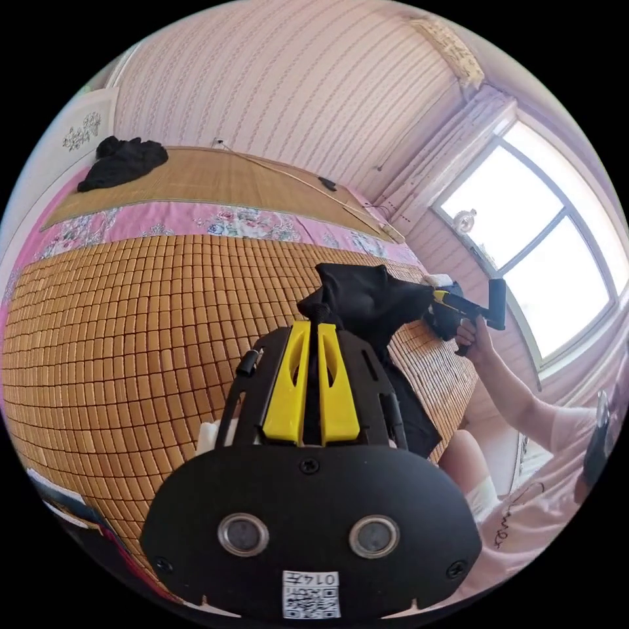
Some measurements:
- the spot at <185, 312> range from camera: 13 inches
- nearer item, the spot at <228, 242> vs the spot at <434, 336>: The spot at <228, 242>
- depth reading for the spot at <421, 207>: 64 inches
- the spot at <344, 245> distance to camera: 32 inches
- depth reading for the spot at <367, 204>: 61 inches
- camera depth of the spot at <209, 212>: 20 inches
